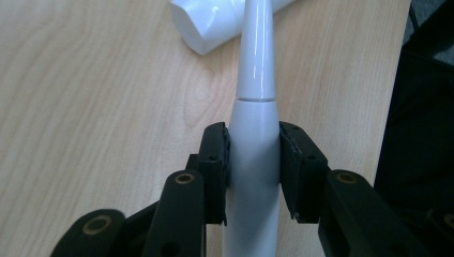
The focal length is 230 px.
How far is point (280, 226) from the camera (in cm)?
15.1
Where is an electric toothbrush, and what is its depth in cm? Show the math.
Location: (250, 238)
Edges: (229, 127), (278, 130)
Size in pixels = sqrt((278 - 229)^2 + (130 - 127)^2) = 49 px
Actual size ≈ 2.0 cm
Depth = focal length * actual size / size in pixels = 230 * 2.0 / 49 = 9.4 cm
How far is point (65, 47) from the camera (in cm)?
16.3
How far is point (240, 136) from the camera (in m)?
0.091
